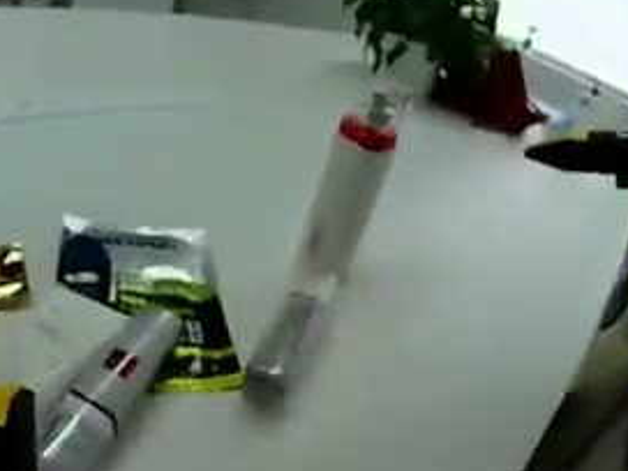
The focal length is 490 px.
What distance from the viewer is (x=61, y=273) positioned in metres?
0.313

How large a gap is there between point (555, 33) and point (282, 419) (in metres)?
2.500

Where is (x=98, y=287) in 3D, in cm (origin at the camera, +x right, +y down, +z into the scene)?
(-14.8, 3.9, 31.3)

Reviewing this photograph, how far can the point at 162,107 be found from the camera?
2.023ft

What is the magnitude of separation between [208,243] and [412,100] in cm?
78.6

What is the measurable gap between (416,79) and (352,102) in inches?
10.00

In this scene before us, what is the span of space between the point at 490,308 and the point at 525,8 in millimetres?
2343

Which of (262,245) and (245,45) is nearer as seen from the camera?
(262,245)

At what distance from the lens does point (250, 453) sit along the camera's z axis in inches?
9.85

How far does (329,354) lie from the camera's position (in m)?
0.334

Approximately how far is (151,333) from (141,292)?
0.228ft

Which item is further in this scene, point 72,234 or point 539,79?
point 539,79

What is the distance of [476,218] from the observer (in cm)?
60.5

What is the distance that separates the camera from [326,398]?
0.300 metres

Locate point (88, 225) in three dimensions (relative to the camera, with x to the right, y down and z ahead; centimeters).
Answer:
(-18.0, -0.4, 36.4)

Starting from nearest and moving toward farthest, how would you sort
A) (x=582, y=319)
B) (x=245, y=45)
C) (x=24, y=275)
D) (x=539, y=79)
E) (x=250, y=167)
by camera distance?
(x=24, y=275), (x=582, y=319), (x=250, y=167), (x=245, y=45), (x=539, y=79)

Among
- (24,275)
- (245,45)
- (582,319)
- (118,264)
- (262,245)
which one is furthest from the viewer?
(245,45)

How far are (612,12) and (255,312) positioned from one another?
2444 mm

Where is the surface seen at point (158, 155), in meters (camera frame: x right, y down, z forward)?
(-0.168, -0.083, 0.503)

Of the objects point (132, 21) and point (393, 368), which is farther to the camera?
point (132, 21)

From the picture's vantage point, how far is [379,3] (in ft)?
3.369

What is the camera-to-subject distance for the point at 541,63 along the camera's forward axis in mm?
2191

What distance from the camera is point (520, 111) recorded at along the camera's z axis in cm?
105.9
